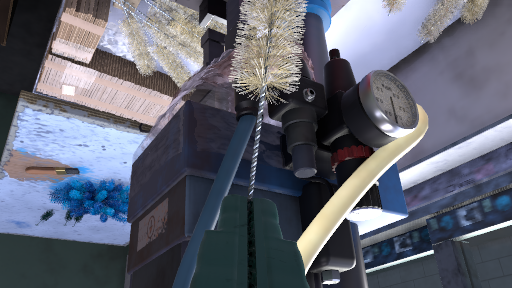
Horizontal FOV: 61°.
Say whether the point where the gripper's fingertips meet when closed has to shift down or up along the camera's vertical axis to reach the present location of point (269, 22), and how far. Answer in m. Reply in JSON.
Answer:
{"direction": "up", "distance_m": 0.102}

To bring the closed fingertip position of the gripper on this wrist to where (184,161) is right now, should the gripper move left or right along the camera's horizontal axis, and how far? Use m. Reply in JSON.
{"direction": "left", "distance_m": 0.049}

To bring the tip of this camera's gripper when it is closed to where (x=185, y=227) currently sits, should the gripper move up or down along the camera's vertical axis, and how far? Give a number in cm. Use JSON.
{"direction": "down", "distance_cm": 2.3}

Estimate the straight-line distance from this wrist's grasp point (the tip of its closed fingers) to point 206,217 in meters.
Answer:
0.092

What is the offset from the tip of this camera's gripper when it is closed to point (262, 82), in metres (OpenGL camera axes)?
(0.008, 0.068, -0.019)

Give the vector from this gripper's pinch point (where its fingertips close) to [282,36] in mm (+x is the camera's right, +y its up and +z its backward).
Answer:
(19, 94, -30)

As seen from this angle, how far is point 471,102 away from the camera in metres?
0.710

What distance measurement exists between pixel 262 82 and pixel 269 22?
3.7 centimetres

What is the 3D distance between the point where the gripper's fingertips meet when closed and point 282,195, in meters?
0.166

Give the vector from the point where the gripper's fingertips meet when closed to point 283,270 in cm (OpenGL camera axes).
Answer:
(1.3, -0.3, 7.0)

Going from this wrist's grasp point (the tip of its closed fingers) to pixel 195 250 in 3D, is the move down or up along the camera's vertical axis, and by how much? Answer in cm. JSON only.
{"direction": "down", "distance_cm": 3.3}

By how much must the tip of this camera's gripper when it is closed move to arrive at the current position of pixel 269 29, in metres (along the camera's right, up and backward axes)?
(0.012, 0.098, -0.029)

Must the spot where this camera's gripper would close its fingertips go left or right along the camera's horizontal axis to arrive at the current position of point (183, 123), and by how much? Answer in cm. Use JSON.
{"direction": "left", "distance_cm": 5.3}

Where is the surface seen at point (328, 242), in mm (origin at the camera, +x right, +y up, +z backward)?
(57, -78, -344)

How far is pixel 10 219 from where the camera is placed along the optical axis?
1.403 meters

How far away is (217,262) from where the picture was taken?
5.26 inches

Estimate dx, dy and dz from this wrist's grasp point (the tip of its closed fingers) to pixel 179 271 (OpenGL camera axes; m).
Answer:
(-0.044, -0.044, -0.069)

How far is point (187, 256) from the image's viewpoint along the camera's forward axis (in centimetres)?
27.8

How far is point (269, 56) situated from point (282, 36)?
15 mm
